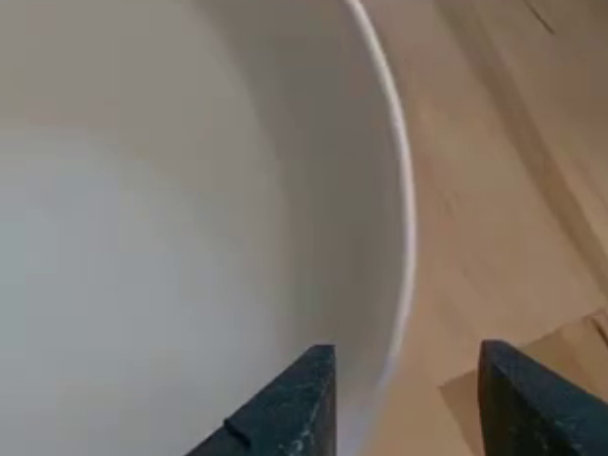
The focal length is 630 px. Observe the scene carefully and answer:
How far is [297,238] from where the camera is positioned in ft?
0.474

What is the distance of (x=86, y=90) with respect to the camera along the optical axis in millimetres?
158

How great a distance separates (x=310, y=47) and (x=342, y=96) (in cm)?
1.3

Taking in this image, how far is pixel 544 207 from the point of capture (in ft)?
0.422

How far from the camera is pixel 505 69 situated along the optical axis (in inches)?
5.11

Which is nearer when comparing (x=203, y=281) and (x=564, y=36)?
(x=564, y=36)

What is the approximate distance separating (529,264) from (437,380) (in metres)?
0.032

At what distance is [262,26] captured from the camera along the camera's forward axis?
145 mm

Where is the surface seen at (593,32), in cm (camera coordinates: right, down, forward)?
(5.8, -3.9, 12.5)

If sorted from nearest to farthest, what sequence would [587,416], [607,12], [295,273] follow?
[587,416], [607,12], [295,273]

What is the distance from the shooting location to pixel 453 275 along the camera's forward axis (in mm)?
135

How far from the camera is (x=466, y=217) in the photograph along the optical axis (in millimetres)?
133

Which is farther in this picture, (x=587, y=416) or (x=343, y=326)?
(x=343, y=326)

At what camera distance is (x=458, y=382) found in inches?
5.32

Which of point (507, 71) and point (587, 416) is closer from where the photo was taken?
point (587, 416)

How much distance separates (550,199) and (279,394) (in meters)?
0.076

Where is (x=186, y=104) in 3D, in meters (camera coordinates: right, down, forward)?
(-0.027, -0.029, 0.151)

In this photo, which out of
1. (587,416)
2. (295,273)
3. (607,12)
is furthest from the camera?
(295,273)

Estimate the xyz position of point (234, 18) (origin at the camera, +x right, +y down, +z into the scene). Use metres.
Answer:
(-0.015, -0.047, 0.147)

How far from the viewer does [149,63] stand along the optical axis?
6.04 inches

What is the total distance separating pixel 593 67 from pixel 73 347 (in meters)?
0.138

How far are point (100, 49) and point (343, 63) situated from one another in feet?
0.198

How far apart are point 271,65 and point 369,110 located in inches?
0.98
